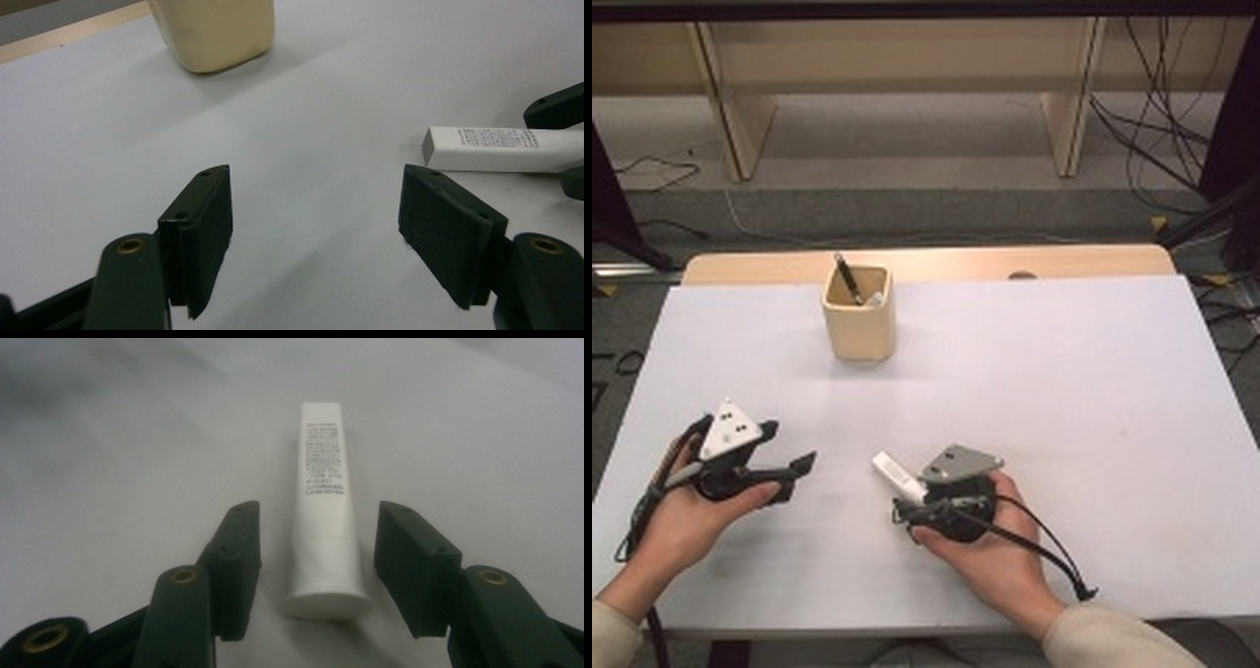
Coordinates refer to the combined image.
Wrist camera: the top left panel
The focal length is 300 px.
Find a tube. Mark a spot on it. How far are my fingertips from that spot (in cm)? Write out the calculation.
Where the fingertips would meet: at (317, 185), depth ≈ 11.4 cm
Tube: at (503, 148), depth ≈ 16.0 cm
Ahead = object depth - fingertip depth = 16.0 - 11.4 = 4.6 cm
Right of the fingertips ≈ 10.4 cm
Down from the fingertips ≈ -1.7 cm
Distance = √(ahead² + right² + down²) = √(4.6² + 10.4² + (-1.7)²) = 11.5 cm
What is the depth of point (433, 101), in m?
0.22
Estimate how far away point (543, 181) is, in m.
0.17
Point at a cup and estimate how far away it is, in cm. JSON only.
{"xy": [212, 32], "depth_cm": 21.5}
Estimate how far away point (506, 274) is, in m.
0.07
